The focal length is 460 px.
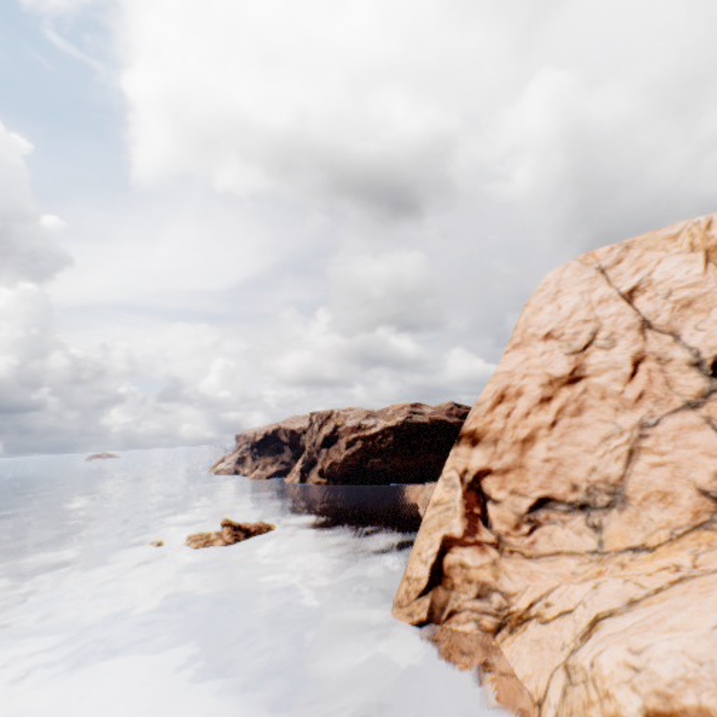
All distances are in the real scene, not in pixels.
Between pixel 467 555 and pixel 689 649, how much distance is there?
18.0 m

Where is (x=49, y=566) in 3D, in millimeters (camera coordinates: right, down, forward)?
(-29893, 20203, 47258)

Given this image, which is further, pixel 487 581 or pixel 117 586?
pixel 117 586

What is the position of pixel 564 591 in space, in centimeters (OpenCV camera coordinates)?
(1100, 1234, 2412)

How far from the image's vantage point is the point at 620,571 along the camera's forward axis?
25515mm

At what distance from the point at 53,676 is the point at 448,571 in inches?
880

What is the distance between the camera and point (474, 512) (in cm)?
3500

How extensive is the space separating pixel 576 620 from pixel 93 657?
26.1 m

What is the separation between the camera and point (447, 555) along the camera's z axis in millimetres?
30385

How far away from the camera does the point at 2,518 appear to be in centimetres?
7873

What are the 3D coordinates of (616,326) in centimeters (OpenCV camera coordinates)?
(2141, -264, 3624)

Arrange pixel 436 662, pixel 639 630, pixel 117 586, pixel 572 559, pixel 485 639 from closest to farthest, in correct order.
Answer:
1. pixel 639 630
2. pixel 436 662
3. pixel 485 639
4. pixel 572 559
5. pixel 117 586

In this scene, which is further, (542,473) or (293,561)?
(293,561)

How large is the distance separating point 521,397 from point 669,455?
1213 cm

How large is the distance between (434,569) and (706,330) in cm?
2480

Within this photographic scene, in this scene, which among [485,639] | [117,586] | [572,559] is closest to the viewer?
[485,639]

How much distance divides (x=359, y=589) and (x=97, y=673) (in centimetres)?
1646

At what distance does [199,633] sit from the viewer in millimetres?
29309

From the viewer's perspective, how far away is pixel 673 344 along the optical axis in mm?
32181

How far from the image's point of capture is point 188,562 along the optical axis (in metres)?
45.0

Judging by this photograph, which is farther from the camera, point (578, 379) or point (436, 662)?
point (578, 379)

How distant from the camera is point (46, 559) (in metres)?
50.1

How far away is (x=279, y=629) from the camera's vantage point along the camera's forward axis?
2899 centimetres
